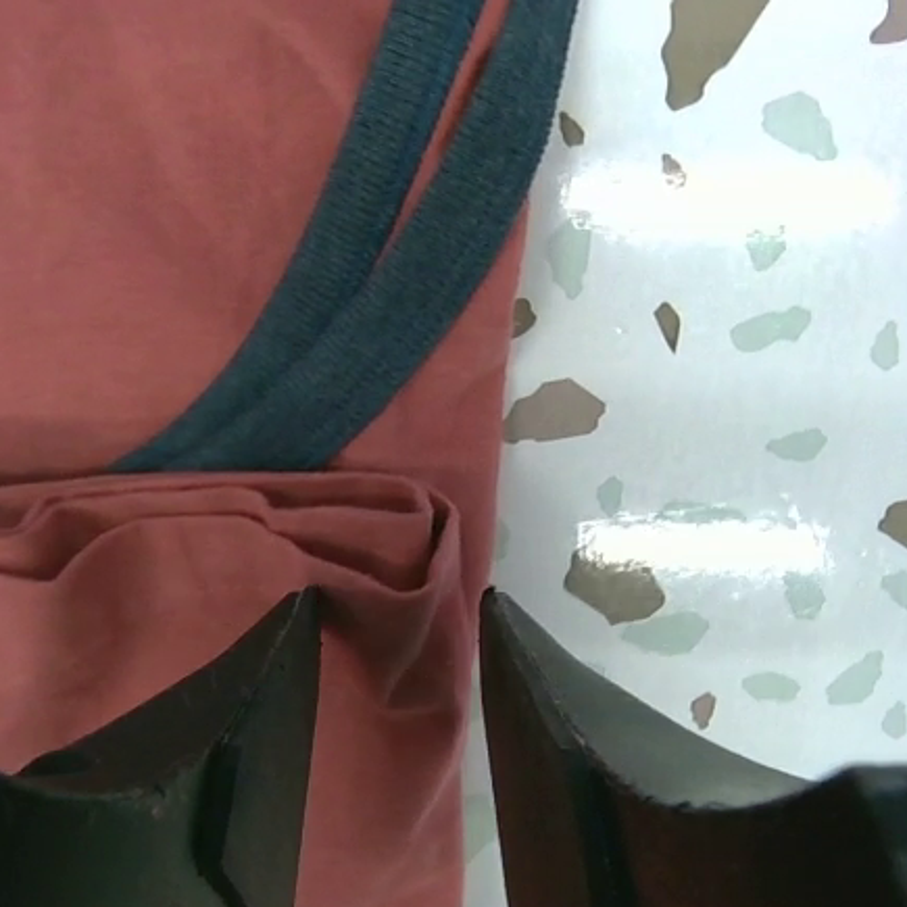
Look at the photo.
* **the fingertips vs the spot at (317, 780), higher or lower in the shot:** higher
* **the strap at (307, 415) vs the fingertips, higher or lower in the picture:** higher
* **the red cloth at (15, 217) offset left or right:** left by 2.9 inches
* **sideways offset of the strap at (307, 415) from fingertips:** left by 0.6 inches
